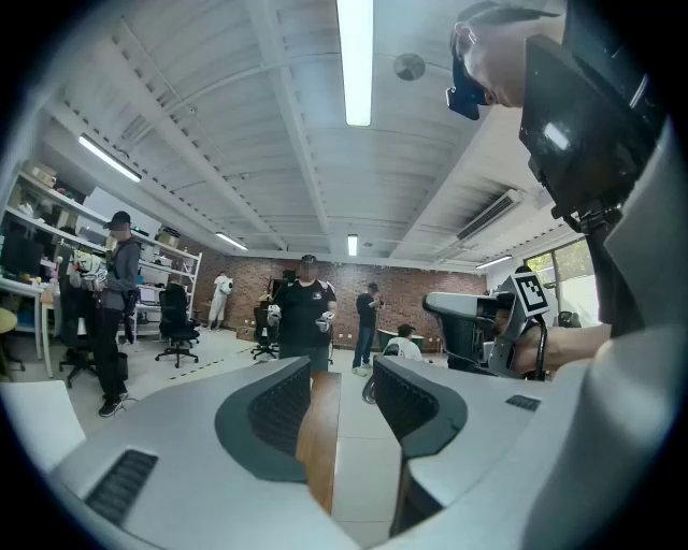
Distance from camera: which is greater, the point at (386, 270) or the point at (404, 179)? the point at (386, 270)
Checking: how far is the point at (386, 270) from the point at (404, 179) (metres)? 3.18m
depth check: the point at (416, 271) beyond the point at (238, 358)? Answer yes or no. yes
How far do you reckon the point at (264, 225) is from the point at (238, 358) (metres)? 3.06m
